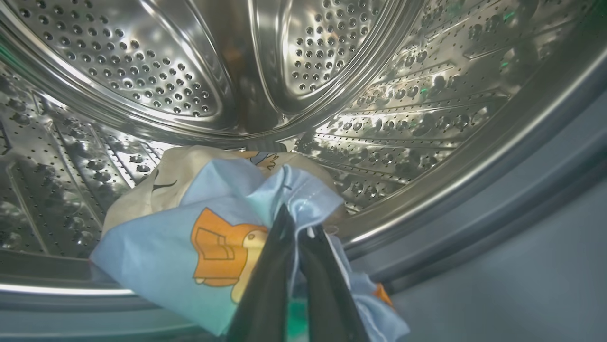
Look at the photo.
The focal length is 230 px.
The distance from the camera to the spot at pixel (399, 23) is 27.1 cm.
Of the spot at pixel (340, 11) and the spot at pixel (250, 88), the more distant from the viewpoint is the spot at pixel (250, 88).
Along the camera's viewing axis, the spot at pixel (205, 18) is 26.0 cm out.
The 3D distance between the spot at pixel (250, 88) and the spot at pixel (340, 11) comes to 14.8 cm.
In this image, the depth of the spot at pixel (296, 18) is roughly 27.6 cm.
From the lens, the spot at pixel (222, 40) is about 27.7 cm away.
